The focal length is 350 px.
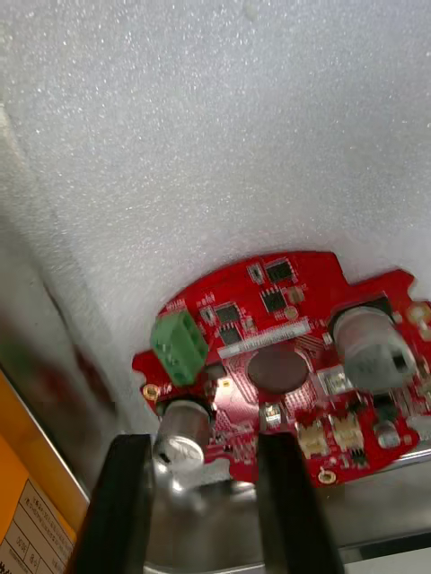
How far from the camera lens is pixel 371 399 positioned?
11.2 centimetres

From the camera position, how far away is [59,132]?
0.281 ft

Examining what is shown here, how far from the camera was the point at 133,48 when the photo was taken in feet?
0.260

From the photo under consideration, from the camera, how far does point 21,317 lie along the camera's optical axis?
0.344 ft

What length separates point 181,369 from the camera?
97 millimetres

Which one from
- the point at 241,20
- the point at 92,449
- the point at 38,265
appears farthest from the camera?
the point at 92,449

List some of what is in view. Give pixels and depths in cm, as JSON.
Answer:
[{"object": "silver capacitor", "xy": [184, 433], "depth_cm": 10.2}]

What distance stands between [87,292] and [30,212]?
2.7 centimetres

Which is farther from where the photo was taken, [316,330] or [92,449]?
[92,449]

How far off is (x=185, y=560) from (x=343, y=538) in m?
0.057

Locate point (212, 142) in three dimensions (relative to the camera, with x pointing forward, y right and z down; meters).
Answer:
(0.088, 0.001, -0.034)

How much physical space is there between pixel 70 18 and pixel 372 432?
0.470 ft

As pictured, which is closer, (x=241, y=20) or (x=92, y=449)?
(x=241, y=20)

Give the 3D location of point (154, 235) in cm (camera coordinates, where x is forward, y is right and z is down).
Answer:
(9.8, -1.4, -1.2)

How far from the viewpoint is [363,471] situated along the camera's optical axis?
0.123 meters

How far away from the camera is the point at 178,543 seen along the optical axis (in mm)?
132

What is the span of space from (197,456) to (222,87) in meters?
0.099

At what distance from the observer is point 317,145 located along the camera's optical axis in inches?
3.53
